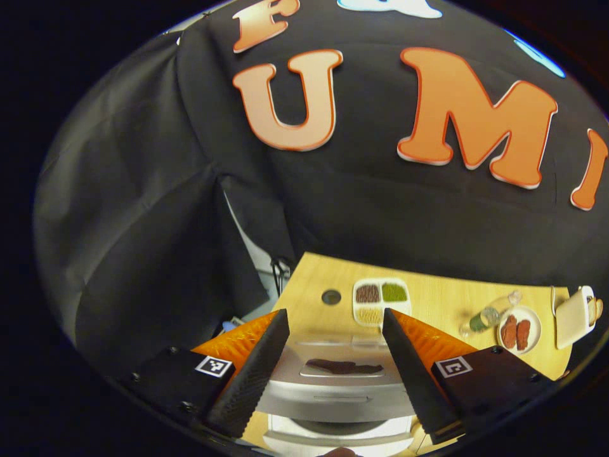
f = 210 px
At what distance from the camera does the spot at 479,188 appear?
0.283 m
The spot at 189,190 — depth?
0.620 m
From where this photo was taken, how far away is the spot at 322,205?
0.556 m
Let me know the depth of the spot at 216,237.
0.801 m
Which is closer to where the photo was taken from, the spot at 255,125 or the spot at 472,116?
the spot at 472,116
